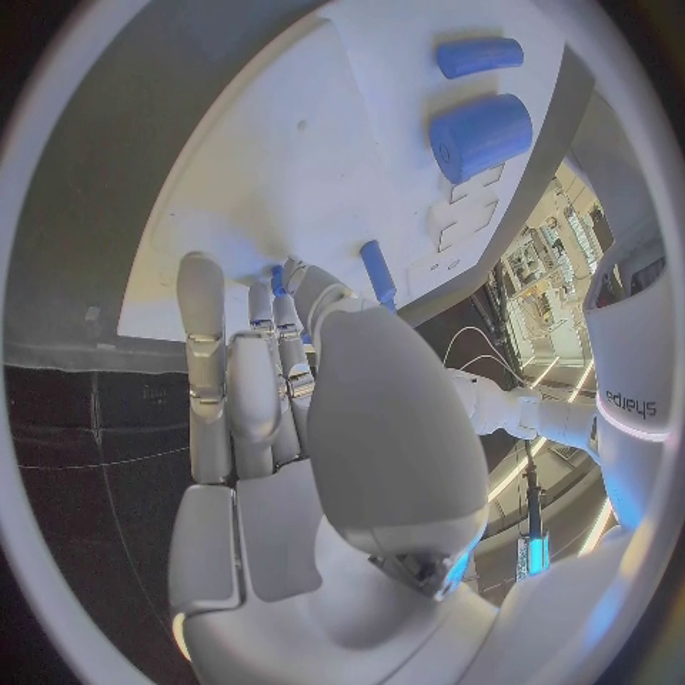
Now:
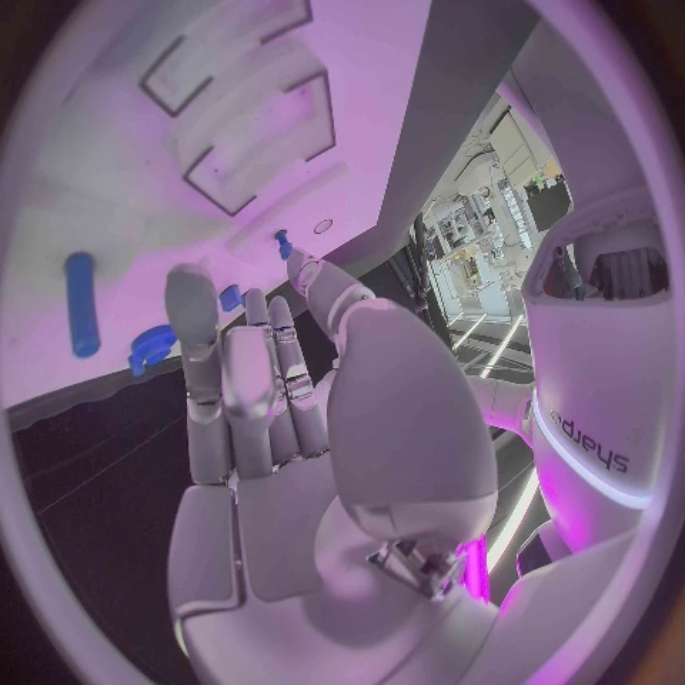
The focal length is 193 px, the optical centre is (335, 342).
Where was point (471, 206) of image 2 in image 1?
[540, 238]
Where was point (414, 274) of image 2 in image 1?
[493, 309]
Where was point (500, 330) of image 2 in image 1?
[573, 374]
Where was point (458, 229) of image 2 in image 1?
[528, 263]
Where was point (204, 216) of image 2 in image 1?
[411, 246]
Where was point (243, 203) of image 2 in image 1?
[443, 245]
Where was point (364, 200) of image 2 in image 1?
[475, 247]
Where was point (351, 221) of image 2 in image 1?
[463, 261]
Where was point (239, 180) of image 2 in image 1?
[449, 234]
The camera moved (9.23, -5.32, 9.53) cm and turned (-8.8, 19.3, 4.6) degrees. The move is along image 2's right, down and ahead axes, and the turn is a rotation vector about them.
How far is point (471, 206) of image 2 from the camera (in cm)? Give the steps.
In image 1: (540, 238)
Lens distortion: too large to triangulate
Depth by eye ~ 234.1 cm
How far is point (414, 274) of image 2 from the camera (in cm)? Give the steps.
In image 1: (493, 309)
Lens distortion: too large to triangulate
Depth by eye ~ 70.4 cm
